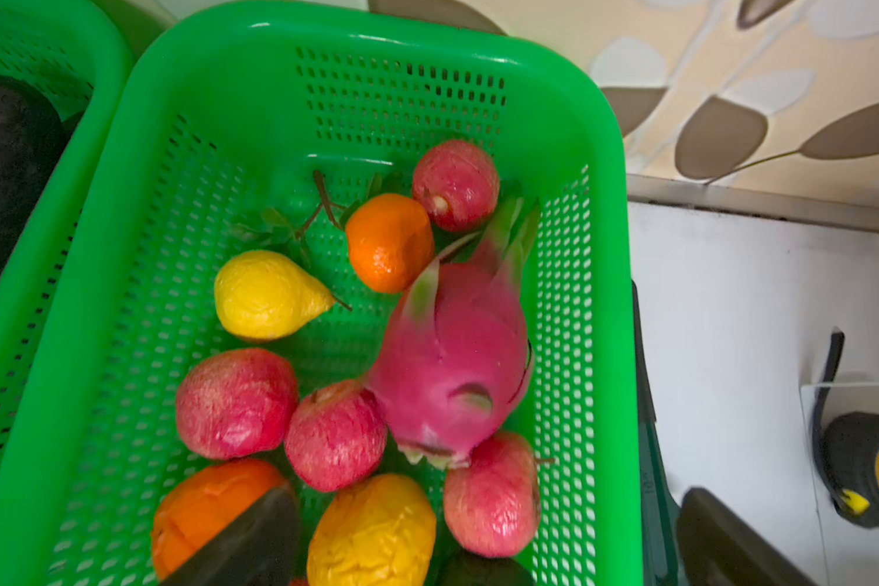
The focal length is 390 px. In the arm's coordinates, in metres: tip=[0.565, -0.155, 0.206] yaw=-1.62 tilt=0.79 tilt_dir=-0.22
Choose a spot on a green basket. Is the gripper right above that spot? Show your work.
Green basket: pixel (274, 89)
Going straight down, the gripper lands at: (447, 466)
Offset right in the picture ≈ -0.113 m
Offset up in the picture ≈ 0.205 m
Picture right, in the arm's axes = (cos(yaw), sin(yaw)) = (cos(-1.62), sin(-1.62)) = (-0.049, -0.999)
Picture up, in the arm's axes = (-sin(yaw), cos(yaw)) = (0.999, -0.049)
Move = offset right × picture right + offset up × picture up = -0.113 × (-0.049, -0.999) + 0.205 × (0.999, -0.049) = (0.210, 0.103) m
Target = tip + move = (0.565, -0.155) + (0.210, 0.103) = (0.775, -0.052) m
Length of the move = √(0.210² + 0.103²) = 0.234 m
Lined up (within 0.02 m)? 0.234 ≥ 0.02, so no
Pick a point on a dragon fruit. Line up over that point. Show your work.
Dragon fruit: pixel (449, 374)
Going straight down, the gripper lands at: (447, 466)
Offset right in the picture ≈ -0.002 m
Offset up in the picture ≈ 0.041 m
Picture right, in the arm's axes = (cos(yaw), sin(yaw)) = (cos(-1.62), sin(-1.62)) = (-0.049, -0.999)
Picture up, in the arm's axes = (-sin(yaw), cos(yaw)) = (0.999, -0.049)
Move = offset right × picture right + offset up × picture up = -0.002 × (-0.049, -0.999) + 0.041 × (0.999, -0.049) = (0.041, 0.000) m
Target = tip + move = (0.565, -0.155) + (0.041, 0.000) = (0.606, -0.155) m
Length of the move = √(0.041² + 0.000²) = 0.041 m
Lined up to begin with (within 0.02 m)? 0.041 ≥ 0.02, so no
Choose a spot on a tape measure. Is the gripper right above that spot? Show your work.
Tape measure: pixel (874, 462)
Going straight down, the gripper lands at: (447, 466)
Offset right in the picture ≈ 0.298 m
Offset up in the picture ≈ -0.005 m
Picture right, in the arm's axes = (cos(yaw), sin(yaw)) = (cos(-1.62), sin(-1.62)) = (-0.049, -0.999)
Picture up, in the arm's axes = (-sin(yaw), cos(yaw)) = (0.999, -0.049)
Move = offset right × picture right + offset up × picture up = 0.298 × (-0.049, -0.999) + (-0.005) × (0.999, -0.049) = (-0.020, -0.297) m
Target = tip + move = (0.565, -0.155) + (-0.020, -0.297) = (0.545, -0.452) m
Length of the move = √((-0.020)² + (-0.297)²) = 0.298 m
Lined up (within 0.02 m)? 0.298 ≥ 0.02, so no
